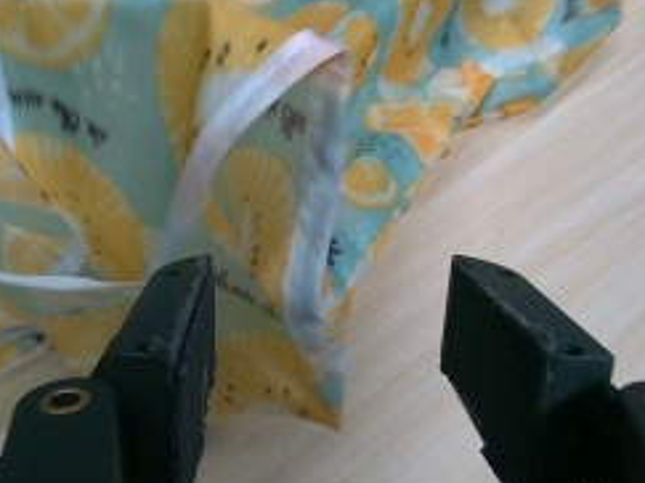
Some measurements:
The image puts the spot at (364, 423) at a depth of 18.5 centimeters.
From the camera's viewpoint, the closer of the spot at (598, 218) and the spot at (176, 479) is the spot at (176, 479).
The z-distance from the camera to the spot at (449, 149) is 24.2 centimeters.
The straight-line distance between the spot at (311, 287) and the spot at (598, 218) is 15.3 centimeters.
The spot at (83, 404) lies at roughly 6.5 centimeters from the camera.
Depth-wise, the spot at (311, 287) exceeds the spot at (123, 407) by 6.4 centimeters.
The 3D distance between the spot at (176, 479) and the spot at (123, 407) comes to 1.2 centimeters.
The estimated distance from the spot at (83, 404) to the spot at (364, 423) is 13.3 centimeters.
